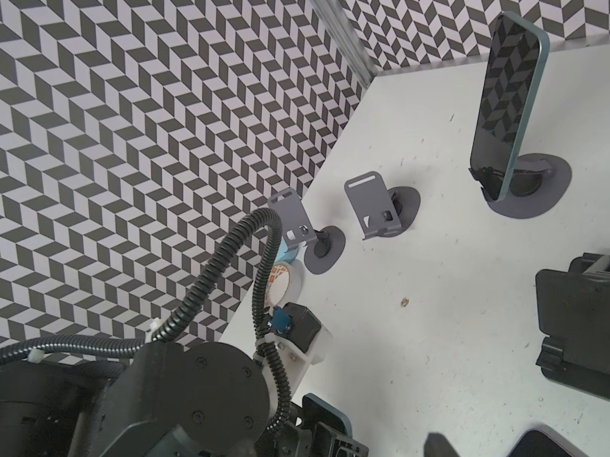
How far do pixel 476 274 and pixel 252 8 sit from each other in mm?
561

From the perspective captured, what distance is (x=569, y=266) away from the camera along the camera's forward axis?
1.010 ft

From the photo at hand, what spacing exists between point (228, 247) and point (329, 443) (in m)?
0.17

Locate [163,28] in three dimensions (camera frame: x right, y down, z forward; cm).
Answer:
(-21.3, -28.2, 56.9)

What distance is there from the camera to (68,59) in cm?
51.4

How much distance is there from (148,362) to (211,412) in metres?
0.04

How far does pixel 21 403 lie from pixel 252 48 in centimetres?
61.4

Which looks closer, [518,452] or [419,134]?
[518,452]

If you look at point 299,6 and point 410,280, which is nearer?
point 410,280

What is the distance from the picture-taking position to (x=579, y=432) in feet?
0.78

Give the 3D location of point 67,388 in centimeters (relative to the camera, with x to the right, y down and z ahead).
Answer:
(-13.2, 8.5, 18.7)

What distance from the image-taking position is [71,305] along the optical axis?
561 millimetres

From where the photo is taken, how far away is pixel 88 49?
0.52 meters

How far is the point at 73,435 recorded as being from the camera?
180mm

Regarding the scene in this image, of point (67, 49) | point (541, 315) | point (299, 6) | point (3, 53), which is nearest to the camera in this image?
point (541, 315)

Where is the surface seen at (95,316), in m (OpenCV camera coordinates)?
(-0.355, 0.146, 0.584)

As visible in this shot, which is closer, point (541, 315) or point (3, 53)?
point (541, 315)

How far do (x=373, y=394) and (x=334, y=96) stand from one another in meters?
0.60

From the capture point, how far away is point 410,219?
46.8 cm

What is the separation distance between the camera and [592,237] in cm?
30.6

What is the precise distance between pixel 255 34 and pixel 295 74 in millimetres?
98

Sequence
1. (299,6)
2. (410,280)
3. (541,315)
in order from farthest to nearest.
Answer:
(299,6) > (410,280) > (541,315)

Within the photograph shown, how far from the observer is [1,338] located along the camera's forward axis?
20.46 inches
